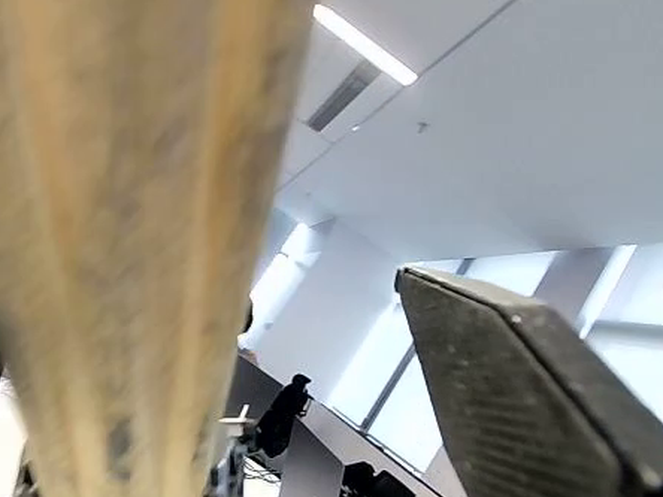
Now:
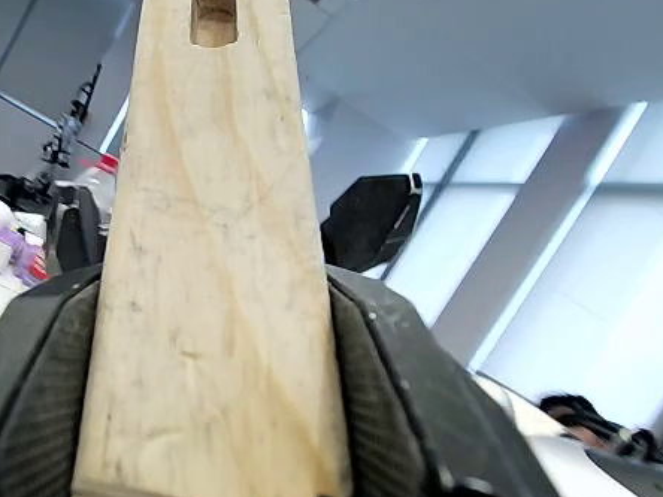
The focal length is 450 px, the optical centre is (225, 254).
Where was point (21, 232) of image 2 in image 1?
hidden
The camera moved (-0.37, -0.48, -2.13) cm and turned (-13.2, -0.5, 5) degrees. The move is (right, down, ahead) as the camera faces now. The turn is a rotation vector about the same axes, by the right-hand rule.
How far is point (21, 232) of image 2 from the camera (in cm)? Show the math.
In image 1: hidden, so can't triangulate
Estimated depth ~ 95.3 cm
